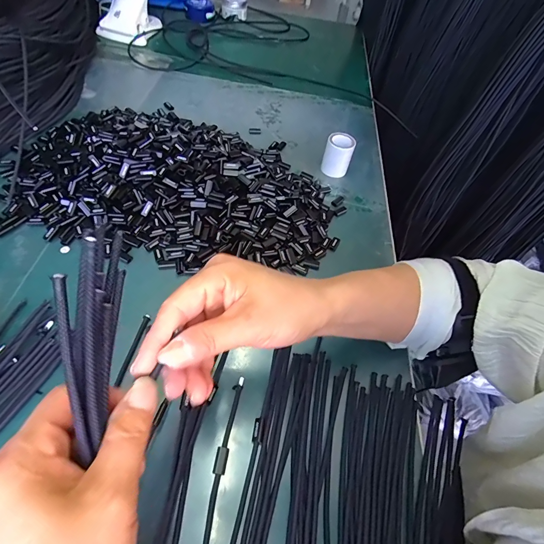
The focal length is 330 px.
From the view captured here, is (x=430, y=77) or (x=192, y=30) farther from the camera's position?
(x=192, y=30)

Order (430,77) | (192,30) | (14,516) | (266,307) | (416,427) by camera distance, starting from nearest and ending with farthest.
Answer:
(14,516) < (266,307) < (416,427) < (430,77) < (192,30)

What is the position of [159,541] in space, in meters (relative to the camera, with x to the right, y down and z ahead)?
(-0.081, 0.192, 0.233)

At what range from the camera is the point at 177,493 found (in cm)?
25.4

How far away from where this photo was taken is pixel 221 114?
22.41 inches

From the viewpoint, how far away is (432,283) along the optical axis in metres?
0.29

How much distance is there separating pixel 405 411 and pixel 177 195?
0.35 meters

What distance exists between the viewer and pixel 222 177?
417 millimetres

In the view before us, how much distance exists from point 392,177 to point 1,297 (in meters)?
0.62

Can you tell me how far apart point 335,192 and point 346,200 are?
23 millimetres

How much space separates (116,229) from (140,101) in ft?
1.00

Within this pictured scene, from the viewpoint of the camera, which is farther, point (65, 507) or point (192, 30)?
point (192, 30)

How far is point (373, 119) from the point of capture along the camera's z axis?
623mm

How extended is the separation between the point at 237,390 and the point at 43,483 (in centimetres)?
18.4

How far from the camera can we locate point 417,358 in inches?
12.69

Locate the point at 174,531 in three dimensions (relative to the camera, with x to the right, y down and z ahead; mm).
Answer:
(-72, 191, 241)

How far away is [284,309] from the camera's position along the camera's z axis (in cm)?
20.7

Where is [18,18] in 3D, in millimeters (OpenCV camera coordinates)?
(-377, -377, 486)

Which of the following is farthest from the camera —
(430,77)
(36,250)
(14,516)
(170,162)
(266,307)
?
(430,77)

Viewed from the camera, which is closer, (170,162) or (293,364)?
(293,364)

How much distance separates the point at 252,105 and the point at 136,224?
0.34 m

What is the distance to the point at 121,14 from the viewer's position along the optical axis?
67.0 centimetres

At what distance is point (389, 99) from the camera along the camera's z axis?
65.8cm
